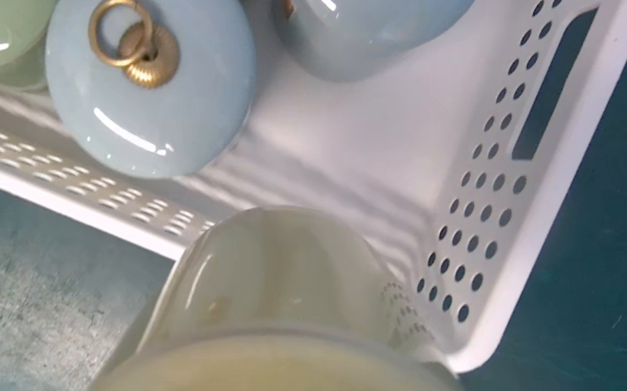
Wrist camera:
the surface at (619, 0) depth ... 0.22 m.
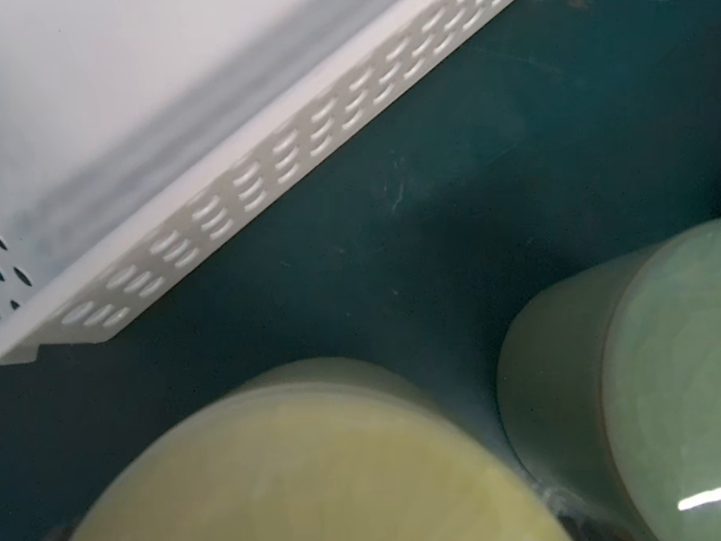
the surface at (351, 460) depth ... 0.07 m.
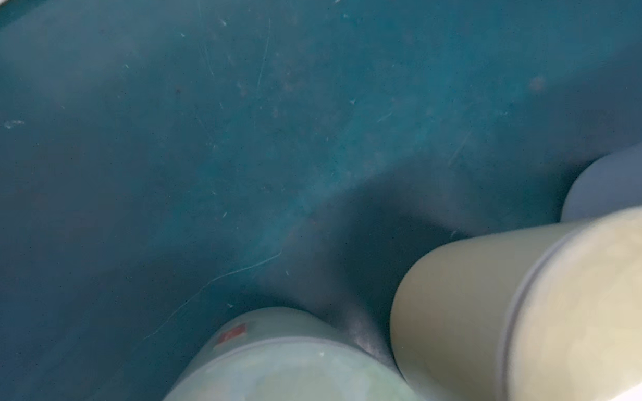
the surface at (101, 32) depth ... 0.16 m.
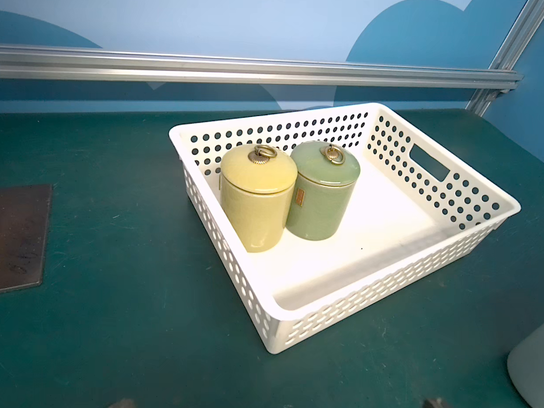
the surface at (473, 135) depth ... 0.63 m.
